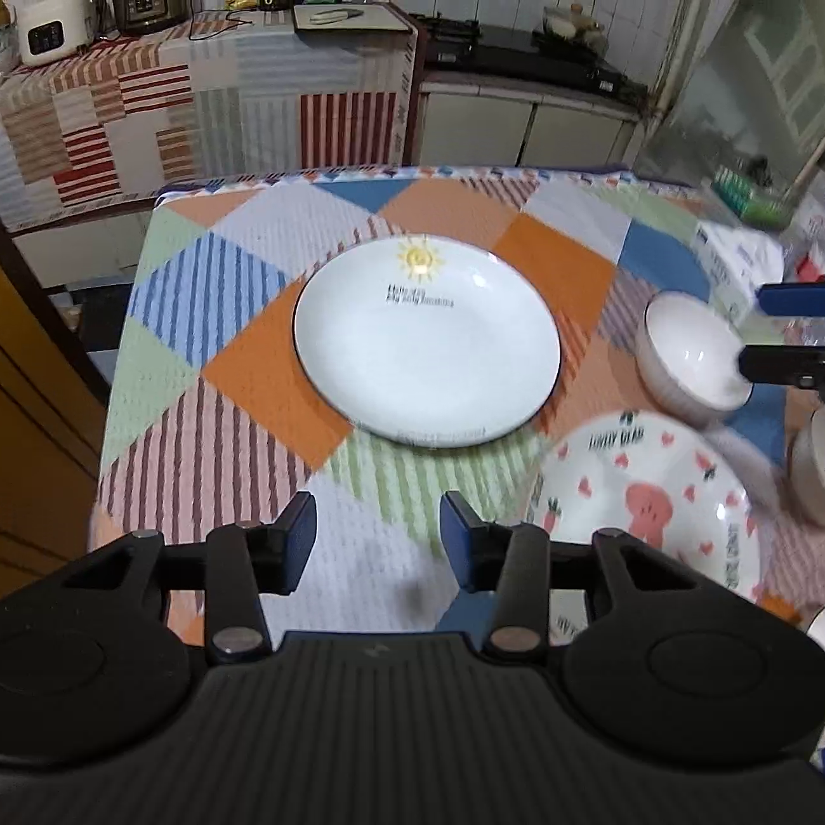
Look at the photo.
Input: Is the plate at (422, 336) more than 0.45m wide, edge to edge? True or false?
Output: False
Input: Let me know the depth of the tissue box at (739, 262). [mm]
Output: It's roughly 401mm from the lens.
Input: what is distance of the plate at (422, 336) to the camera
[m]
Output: The depth is 0.372m.
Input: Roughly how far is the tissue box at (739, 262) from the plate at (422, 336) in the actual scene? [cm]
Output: roughly 39.0cm
